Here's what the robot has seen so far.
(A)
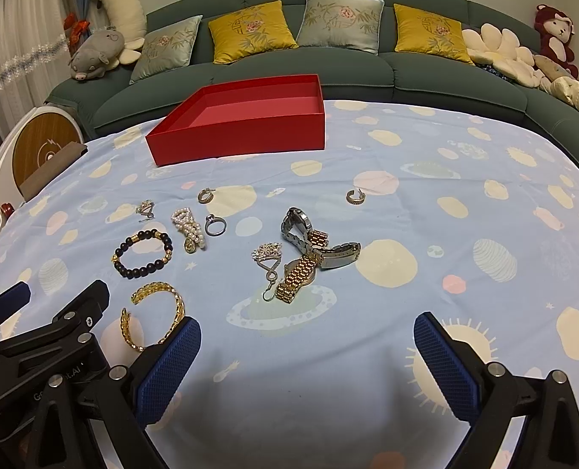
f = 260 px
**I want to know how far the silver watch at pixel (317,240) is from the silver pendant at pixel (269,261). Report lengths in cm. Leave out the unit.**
4.0

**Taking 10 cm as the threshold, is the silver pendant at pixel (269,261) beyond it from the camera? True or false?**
true

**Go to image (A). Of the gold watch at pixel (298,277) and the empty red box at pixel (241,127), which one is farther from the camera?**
empty red box

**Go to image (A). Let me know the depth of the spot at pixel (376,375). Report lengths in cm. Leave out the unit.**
13.0

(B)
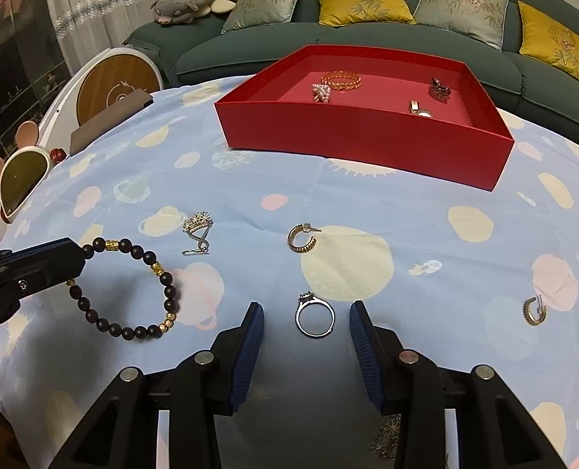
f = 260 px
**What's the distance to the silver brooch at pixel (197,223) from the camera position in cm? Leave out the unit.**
18.2

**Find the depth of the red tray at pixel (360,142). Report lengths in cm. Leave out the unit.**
18.0

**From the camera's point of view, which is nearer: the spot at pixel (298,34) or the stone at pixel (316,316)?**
stone at pixel (316,316)

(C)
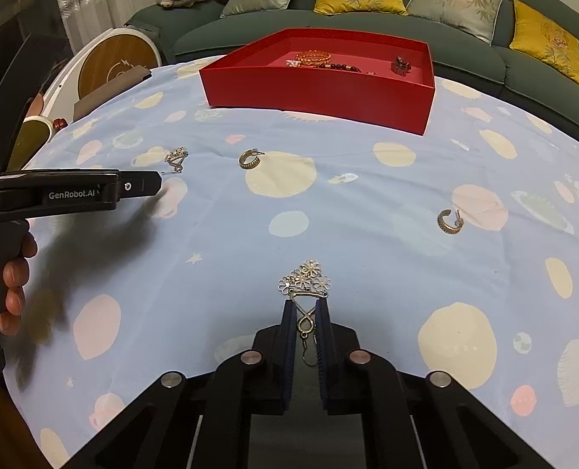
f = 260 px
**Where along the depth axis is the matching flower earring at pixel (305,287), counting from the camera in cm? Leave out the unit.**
13.2

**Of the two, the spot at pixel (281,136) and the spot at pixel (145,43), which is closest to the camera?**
spot at pixel (281,136)

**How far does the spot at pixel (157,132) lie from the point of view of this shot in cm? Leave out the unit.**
26.0

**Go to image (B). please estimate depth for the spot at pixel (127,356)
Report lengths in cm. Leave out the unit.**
12.4

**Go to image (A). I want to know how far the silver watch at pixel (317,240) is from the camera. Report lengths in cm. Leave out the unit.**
19.3

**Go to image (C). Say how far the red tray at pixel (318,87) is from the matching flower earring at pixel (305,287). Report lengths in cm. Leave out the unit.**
17.6

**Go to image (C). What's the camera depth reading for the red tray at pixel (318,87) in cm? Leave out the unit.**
20.7

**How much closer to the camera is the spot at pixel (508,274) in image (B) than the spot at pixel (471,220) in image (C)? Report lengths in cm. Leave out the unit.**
2.7

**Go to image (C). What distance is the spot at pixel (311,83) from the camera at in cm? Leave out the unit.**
20.6

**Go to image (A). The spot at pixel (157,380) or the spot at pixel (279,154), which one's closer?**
spot at pixel (157,380)

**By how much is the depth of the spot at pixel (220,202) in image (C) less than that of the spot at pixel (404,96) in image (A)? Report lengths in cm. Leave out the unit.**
64.2

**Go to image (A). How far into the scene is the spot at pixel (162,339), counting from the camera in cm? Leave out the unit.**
15.6

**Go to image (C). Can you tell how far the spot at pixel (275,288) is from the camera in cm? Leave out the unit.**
13.4

